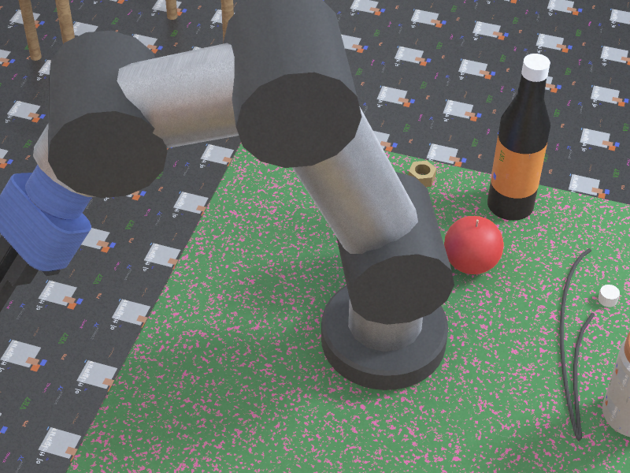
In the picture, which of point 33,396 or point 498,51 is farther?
point 498,51

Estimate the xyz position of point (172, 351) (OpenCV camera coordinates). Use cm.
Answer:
(-16.4, 13.1, 136.5)

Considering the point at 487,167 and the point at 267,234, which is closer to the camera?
the point at 267,234

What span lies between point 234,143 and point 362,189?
5.731ft

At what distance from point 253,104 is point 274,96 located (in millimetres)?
19

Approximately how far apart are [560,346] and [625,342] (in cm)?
15.0

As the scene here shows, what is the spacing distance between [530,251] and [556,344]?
5.78 inches

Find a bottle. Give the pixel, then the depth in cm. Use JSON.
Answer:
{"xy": [521, 145], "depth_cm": 141.9}

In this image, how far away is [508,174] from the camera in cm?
145.9

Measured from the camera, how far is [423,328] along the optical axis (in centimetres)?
134.7

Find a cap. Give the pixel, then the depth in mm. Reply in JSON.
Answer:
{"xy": [609, 296], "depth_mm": 1409}

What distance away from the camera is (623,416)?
1268mm

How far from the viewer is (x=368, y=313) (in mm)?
1242

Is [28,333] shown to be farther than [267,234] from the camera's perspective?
Yes

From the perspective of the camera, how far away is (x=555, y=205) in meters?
1.531

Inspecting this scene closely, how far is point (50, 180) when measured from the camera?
115.0 centimetres

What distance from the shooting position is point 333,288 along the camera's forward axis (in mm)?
1432

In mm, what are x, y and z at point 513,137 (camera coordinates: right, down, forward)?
(235, -117, 1416)

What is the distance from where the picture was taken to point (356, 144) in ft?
3.619
